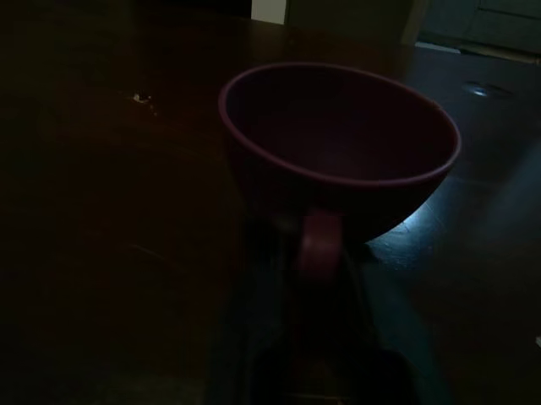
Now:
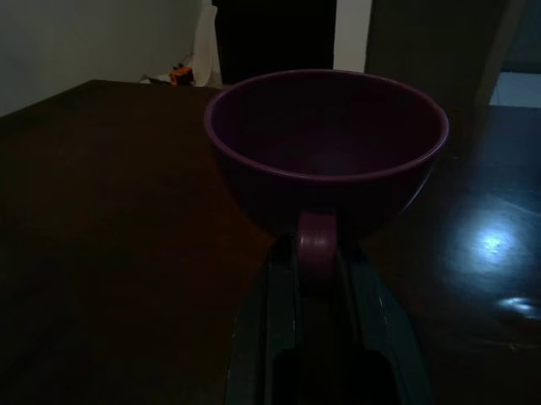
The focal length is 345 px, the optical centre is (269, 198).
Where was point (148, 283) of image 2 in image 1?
out of view
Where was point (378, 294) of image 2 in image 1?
on the gripper
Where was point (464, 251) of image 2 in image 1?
hidden
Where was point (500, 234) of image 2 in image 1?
hidden
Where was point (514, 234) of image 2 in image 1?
hidden
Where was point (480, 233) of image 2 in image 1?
hidden
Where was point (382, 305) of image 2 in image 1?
on the gripper
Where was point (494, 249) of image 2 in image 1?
hidden
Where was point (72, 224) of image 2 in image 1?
out of view
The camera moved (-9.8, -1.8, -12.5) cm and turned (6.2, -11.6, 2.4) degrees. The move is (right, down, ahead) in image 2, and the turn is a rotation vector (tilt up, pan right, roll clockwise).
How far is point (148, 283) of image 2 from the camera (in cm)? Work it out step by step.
Same point in image 1: out of view, so can't triangulate
Depth by eye ≈ 25.3 cm
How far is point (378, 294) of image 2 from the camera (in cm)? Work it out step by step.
Same point in image 1: it moves with the camera, so can't triangulate
Depth by eye ≈ 7.9 cm
